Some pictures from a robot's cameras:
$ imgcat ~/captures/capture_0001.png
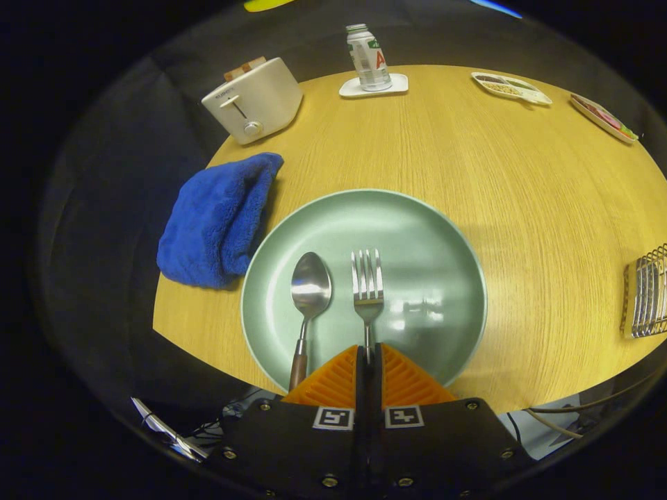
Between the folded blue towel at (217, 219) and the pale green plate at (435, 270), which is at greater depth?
folded blue towel
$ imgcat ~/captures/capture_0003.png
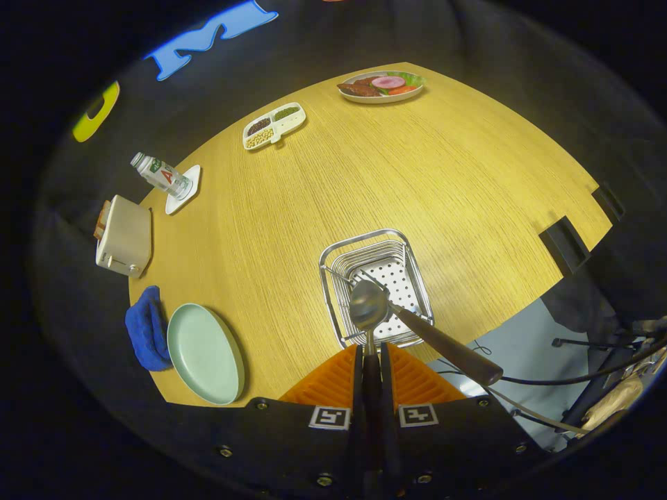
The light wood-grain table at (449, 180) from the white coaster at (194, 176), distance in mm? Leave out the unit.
616
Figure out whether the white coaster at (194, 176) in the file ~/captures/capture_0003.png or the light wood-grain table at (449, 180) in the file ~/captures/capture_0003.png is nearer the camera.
light wood-grain table
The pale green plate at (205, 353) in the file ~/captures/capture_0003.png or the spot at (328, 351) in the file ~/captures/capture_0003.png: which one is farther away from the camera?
pale green plate at (205, 353) in the file ~/captures/capture_0003.png
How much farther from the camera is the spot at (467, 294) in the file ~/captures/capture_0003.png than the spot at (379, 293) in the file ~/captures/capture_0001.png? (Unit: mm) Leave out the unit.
41
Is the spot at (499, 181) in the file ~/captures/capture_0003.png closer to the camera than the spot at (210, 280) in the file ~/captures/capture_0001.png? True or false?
false
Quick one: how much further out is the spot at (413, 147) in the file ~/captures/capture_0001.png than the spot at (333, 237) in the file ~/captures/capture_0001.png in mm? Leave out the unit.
35
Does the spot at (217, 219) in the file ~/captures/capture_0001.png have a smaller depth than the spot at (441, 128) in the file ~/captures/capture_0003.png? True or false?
true
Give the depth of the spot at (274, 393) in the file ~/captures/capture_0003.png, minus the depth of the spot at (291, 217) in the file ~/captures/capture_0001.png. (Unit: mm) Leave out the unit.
33
